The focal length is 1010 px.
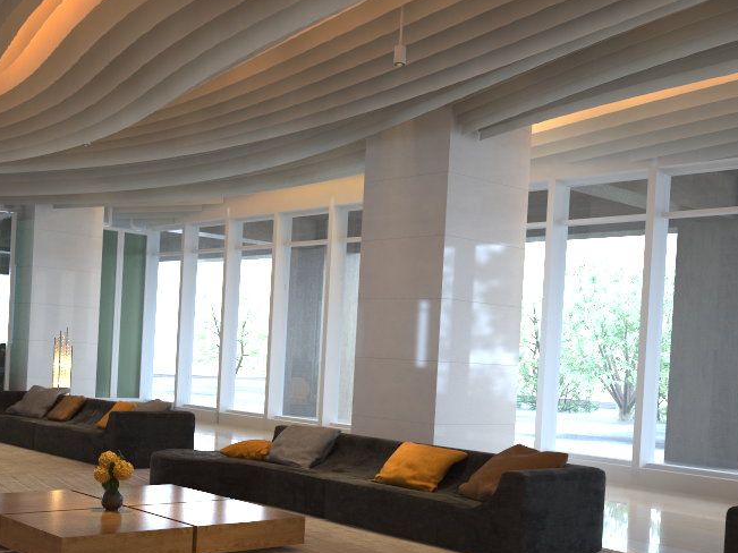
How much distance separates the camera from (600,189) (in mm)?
11895

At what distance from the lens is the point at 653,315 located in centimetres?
1104

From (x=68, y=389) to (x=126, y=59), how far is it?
4.88 m

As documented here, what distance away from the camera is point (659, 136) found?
10.7 meters

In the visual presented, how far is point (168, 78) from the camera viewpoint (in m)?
9.55

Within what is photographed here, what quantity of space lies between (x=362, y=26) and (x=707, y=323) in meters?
4.94

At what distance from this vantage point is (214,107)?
1109 cm

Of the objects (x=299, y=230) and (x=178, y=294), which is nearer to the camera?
(x=299, y=230)

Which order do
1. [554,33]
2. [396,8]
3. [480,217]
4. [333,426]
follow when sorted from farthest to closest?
[333,426] → [480,217] → [396,8] → [554,33]

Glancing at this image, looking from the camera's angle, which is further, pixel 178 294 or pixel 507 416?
pixel 178 294

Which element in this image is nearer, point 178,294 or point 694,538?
point 694,538

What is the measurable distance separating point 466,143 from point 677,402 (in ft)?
12.0

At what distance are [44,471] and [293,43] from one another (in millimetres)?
4570

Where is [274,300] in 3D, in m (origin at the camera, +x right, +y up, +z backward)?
(-1.50, -0.40, -16.11)

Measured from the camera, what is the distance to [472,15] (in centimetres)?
750

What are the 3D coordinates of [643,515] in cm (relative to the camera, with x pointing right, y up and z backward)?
(240, -208, -859)

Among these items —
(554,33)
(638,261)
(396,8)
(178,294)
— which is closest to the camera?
(554,33)

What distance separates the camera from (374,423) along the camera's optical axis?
10481 mm

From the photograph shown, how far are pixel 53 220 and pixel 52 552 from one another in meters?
13.0

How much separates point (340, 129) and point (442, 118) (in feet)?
4.08

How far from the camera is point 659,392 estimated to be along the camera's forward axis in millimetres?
11007

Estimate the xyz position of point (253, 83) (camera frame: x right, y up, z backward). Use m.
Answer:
(-1.14, 1.90, -10.22)

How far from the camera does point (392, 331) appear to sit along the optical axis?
1041 cm
